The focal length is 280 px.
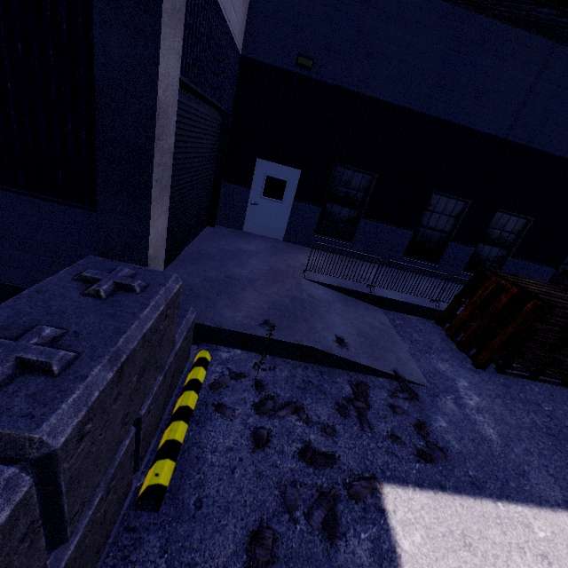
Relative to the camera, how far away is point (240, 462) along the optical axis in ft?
10.8

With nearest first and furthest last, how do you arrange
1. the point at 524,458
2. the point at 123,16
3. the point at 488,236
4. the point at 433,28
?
1. the point at 123,16
2. the point at 524,458
3. the point at 433,28
4. the point at 488,236

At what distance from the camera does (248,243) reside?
9203 millimetres

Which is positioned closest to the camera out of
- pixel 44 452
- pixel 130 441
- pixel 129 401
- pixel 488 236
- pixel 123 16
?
pixel 44 452

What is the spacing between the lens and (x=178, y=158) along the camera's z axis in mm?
5520

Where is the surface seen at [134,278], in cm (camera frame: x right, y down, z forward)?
(-142, -5, 269)

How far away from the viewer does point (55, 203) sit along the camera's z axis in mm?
3951

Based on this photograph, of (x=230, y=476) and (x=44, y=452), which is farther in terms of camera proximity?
(x=230, y=476)

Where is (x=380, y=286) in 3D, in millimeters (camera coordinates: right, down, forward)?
(2959, 68, 8727)

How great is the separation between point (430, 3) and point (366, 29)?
5.80 feet

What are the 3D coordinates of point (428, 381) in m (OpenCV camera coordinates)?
(2.86, 1.92, 5.62)

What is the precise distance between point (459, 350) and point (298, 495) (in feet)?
19.2

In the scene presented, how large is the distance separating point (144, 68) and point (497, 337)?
7.91 m

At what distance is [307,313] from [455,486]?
3538mm

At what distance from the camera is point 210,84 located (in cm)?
587

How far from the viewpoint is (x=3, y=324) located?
180 cm

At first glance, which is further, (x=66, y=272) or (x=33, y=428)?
(x=66, y=272)

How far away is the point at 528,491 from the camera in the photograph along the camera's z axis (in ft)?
12.9

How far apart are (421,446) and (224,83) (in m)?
8.51

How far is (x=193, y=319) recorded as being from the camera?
13.6 feet

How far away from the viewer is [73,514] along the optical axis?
5.42ft

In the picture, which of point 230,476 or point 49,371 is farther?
point 230,476

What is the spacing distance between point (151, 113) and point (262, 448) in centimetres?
424
